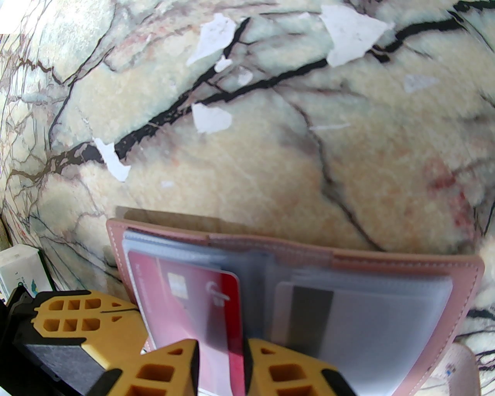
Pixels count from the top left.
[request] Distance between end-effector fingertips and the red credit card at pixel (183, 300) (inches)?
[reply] 0.9 in from the fingertips.
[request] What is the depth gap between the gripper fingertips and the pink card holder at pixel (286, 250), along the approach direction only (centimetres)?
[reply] Roughly 0.7 cm.
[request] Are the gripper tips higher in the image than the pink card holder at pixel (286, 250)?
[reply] No.
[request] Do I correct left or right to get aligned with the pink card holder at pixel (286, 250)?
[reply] Right for the pink card holder at pixel (286, 250).
